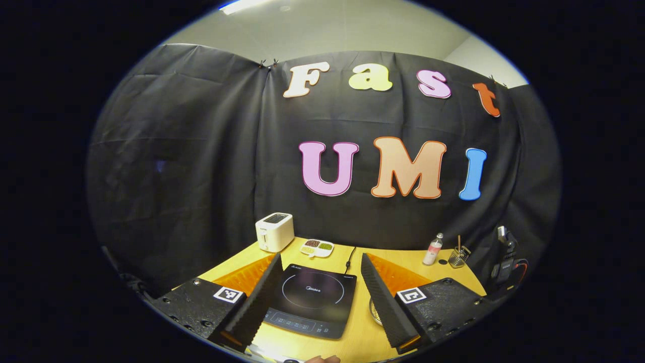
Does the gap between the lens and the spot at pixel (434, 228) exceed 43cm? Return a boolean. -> true
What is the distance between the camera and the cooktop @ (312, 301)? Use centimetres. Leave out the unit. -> 35.8
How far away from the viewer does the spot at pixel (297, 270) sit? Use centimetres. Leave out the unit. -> 51.4
